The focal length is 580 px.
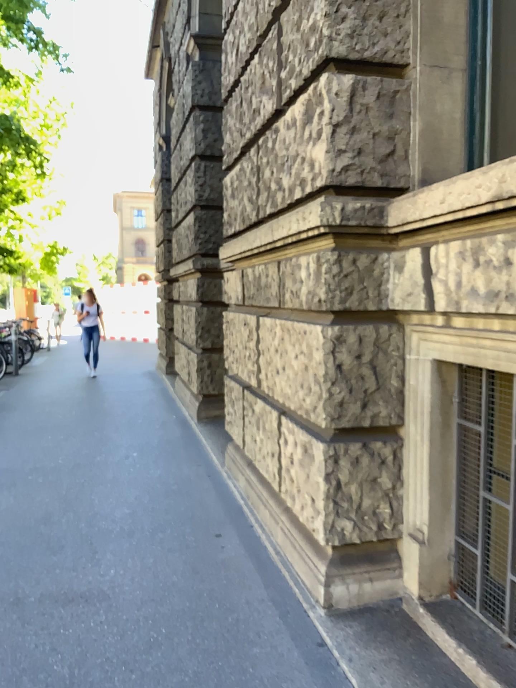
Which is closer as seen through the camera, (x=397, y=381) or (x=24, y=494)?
(x=397, y=381)

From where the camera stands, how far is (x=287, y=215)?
2.78 m

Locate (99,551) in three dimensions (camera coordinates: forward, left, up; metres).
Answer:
(3.26, 0.90, -1.17)

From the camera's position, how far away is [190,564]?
3057mm

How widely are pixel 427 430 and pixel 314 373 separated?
20.7 inches

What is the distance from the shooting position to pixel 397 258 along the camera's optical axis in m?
2.40

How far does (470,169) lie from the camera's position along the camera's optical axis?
2.43 m

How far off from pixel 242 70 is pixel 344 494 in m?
2.80

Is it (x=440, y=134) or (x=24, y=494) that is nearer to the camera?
(x=440, y=134)

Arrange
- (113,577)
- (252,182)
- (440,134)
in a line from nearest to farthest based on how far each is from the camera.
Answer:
(440,134)
(113,577)
(252,182)

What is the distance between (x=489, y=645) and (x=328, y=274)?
1.51 m

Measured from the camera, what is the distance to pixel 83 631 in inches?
97.8

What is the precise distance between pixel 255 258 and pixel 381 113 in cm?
125

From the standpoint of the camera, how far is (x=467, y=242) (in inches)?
76.4

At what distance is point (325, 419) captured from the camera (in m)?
2.45

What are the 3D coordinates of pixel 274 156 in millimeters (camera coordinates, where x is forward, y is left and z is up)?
(3027, -78, 971)

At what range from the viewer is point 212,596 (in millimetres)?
2725

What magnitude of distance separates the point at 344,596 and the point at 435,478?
687mm

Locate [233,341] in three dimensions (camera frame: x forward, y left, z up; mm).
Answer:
(4195, 183, 5)

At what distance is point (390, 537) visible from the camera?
8.52ft

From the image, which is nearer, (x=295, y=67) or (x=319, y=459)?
(x=319, y=459)

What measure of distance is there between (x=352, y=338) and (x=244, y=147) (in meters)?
1.77

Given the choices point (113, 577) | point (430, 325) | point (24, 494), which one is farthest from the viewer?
point (24, 494)
